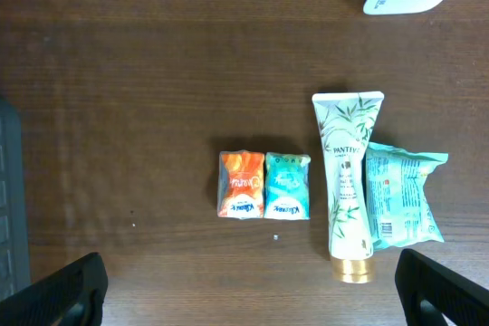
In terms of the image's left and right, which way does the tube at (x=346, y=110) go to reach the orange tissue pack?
Left
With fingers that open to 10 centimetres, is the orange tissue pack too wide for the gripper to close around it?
Nope
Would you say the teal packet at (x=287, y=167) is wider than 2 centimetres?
Yep
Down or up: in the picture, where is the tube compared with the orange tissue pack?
Up
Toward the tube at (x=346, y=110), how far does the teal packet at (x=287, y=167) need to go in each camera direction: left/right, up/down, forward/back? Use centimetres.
Right 6.4 centimetres, up 6.2 centimetres and back 0.3 centimetres
